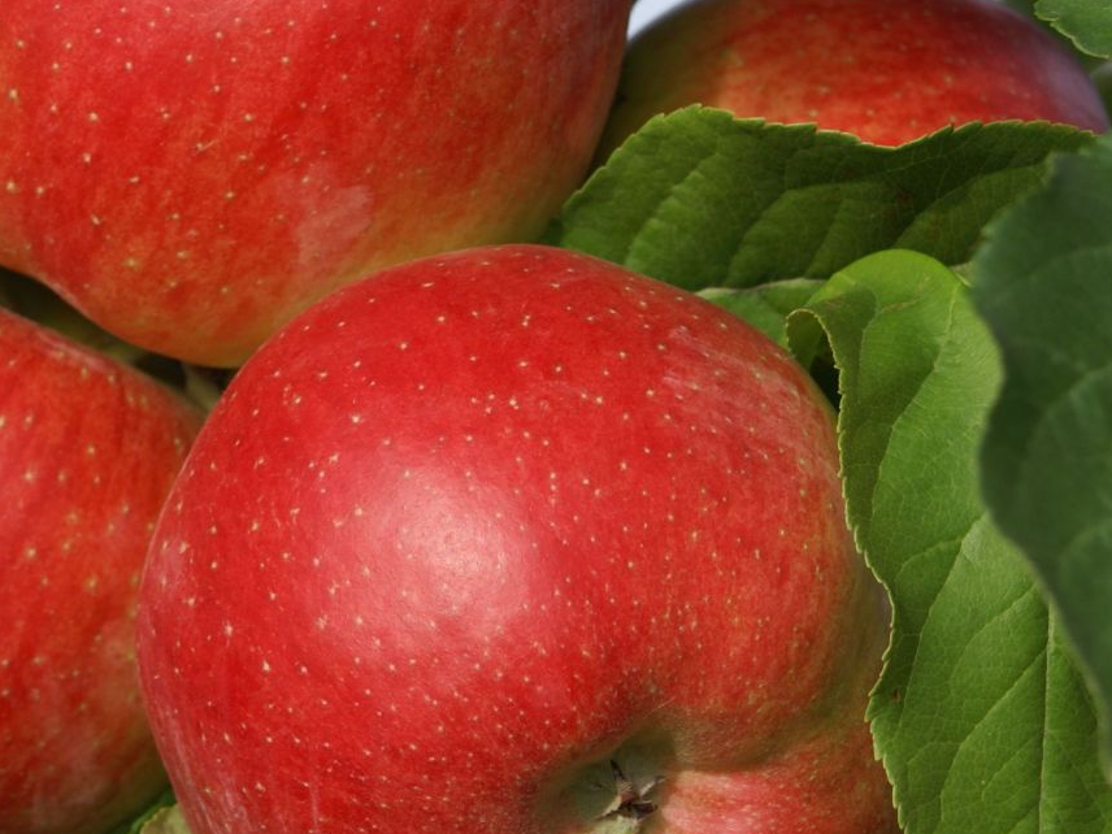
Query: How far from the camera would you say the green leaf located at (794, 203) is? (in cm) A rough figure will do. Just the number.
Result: 33
